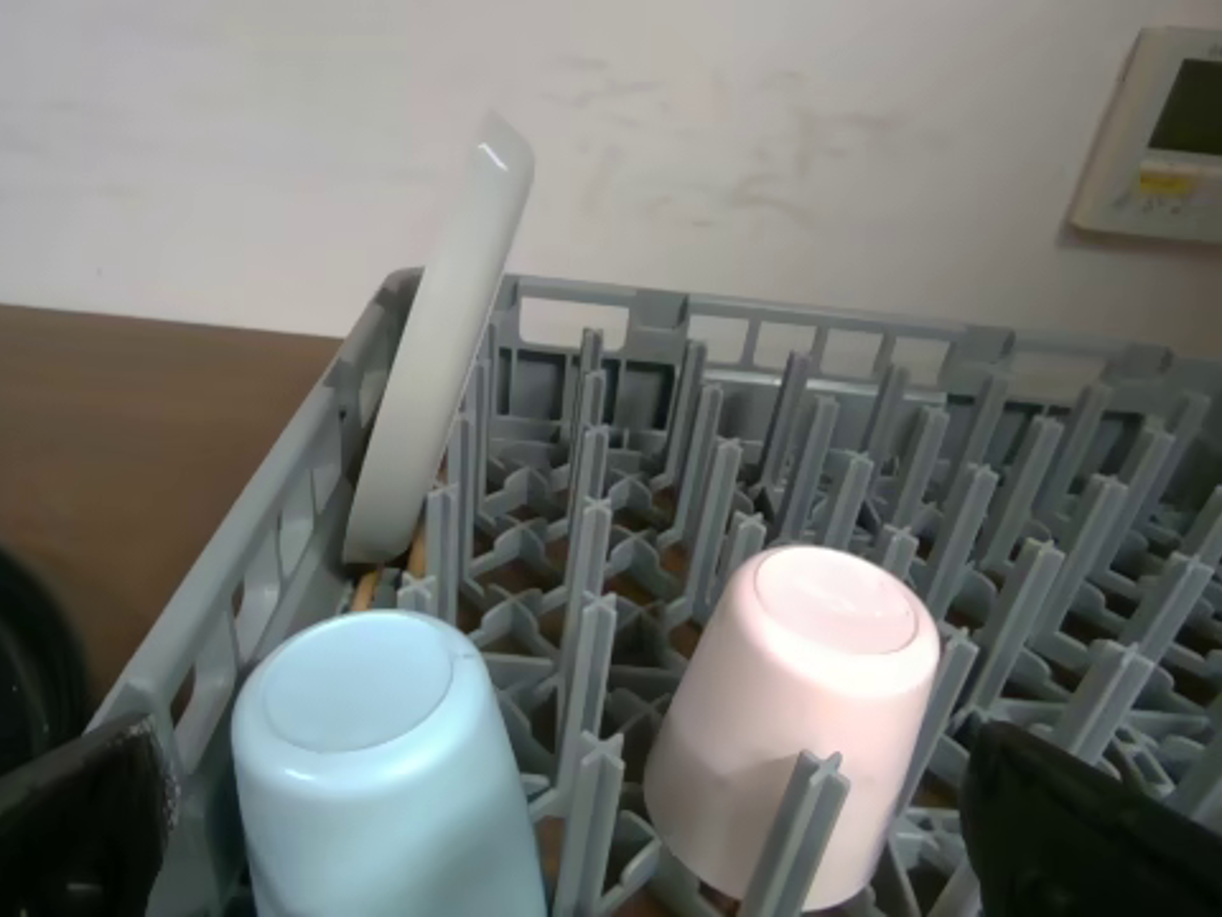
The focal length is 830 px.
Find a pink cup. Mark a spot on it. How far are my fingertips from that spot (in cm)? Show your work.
Where the fingertips would meet: pixel (561, 758), depth ≈ 9.5 cm
Pink cup: pixel (815, 653), depth ≈ 20.6 cm
Ahead = object depth - fingertip depth = 20.6 - 9.5 = 11.1 cm
Right of the fingertips ≈ 6.3 cm
Down from the fingertips ≈ 1.5 cm
Distance = √(ahead² + right² + down²) = √(11.1² + 6.3² + 1.5²) = 12.9 cm
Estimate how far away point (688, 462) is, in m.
0.40
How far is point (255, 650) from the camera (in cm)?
24.9
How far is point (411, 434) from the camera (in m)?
0.26
